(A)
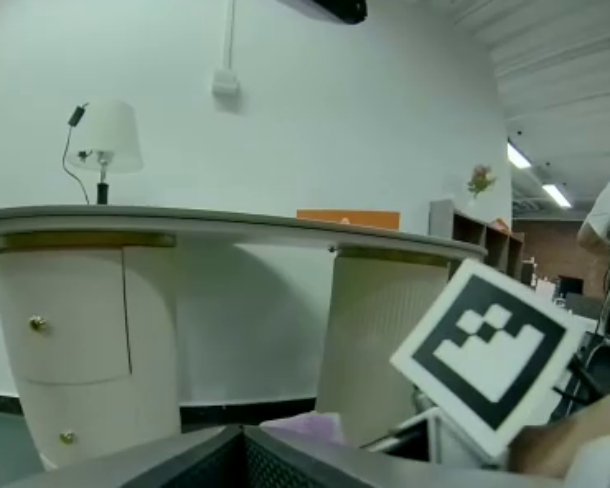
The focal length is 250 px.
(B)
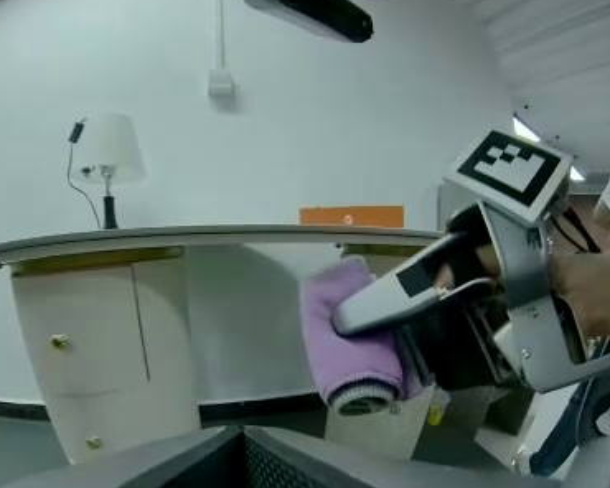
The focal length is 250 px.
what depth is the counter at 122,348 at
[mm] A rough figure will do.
318
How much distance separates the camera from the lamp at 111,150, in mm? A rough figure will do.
536
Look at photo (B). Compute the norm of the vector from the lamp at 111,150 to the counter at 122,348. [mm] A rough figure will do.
525
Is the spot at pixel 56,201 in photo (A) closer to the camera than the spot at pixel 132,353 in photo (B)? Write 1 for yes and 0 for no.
0
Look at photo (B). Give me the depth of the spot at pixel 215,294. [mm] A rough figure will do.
835
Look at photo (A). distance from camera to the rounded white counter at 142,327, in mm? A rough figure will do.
354
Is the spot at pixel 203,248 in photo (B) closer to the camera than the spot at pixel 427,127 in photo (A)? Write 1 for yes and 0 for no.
1
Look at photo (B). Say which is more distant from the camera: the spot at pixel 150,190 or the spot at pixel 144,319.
spot at pixel 150,190
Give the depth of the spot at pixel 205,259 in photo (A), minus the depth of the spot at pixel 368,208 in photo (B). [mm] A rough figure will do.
226
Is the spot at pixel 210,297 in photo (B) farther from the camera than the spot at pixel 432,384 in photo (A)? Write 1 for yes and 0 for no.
1
